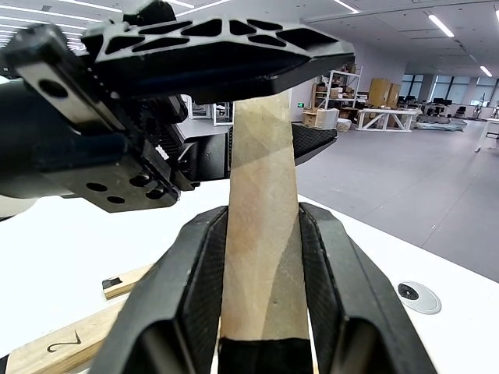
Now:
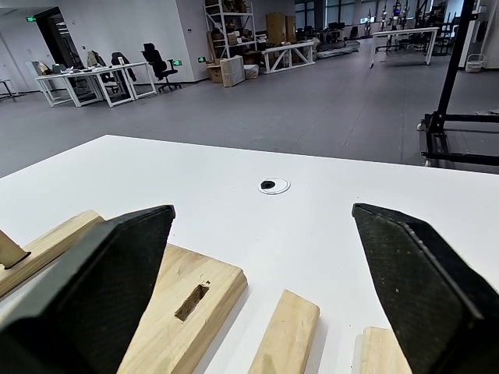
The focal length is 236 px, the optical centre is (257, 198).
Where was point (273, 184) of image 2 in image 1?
[415, 294]
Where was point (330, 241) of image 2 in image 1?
out of view
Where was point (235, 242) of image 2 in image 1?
out of view
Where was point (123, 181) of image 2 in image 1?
hidden
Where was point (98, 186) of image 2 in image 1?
hidden
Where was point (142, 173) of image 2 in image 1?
hidden
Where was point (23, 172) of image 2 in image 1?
hidden
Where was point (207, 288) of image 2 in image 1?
out of view
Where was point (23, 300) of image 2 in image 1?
on the gripper
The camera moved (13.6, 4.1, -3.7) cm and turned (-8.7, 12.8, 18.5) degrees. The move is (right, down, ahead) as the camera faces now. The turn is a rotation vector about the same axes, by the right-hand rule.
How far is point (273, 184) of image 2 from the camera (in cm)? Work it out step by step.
Match in image 1: (415, 294)
Lens distortion: small
With the camera's turn undone = (415, 294) rotated by (8.7, -12.8, -18.5) degrees = (358, 208)
Parallax in x = 358 - 273 = 85 px
Pixels from centre = 358 - 257 = 101 px
Depth = (focal length · move right - pixels from centre · move ahead) / parallax = (236 · 13.6 - 101 · (-3.7)) / 85 = (3209.6 - (-373.7)) / 85 = 3583.3 / 85 = 42.2 cm
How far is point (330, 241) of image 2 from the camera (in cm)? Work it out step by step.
Match in image 1: out of view, so can't triangulate
Depth ≈ 29.6 cm
